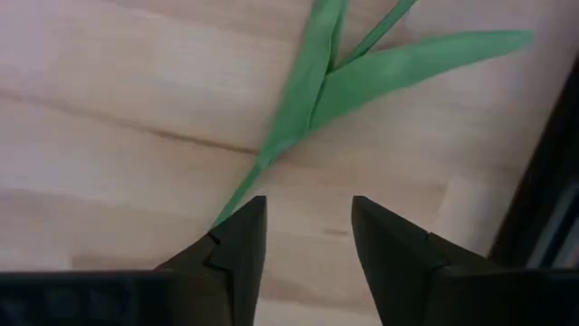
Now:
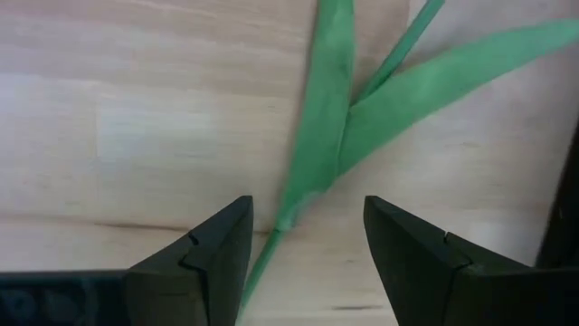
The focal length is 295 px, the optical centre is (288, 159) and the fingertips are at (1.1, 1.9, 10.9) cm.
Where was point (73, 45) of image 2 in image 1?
out of view
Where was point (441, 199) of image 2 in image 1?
[424, 149]
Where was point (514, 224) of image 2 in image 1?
[490, 183]
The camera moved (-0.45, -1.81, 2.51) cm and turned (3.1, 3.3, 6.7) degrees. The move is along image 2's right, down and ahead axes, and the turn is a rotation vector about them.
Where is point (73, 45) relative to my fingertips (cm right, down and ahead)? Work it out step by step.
Match in image 1: out of view, so can't triangulate
Estimated depth ≈ 9.4 cm
Right of the camera = (x - centre x) · depth / focal length = (73 - 288) · 9.4 / 295 = -6.9 cm
Down from the camera = (y - centre y) · depth / focal length = (45 - 159) · 9.4 / 295 = -3.6 cm
Offset = (right, down, depth) - fingertips = (-6.9, -3.6, 9.4) - (1.1, 1.9, 10.9) = (-8.0, -5.5, -1.5) cm
Between the fingers? no
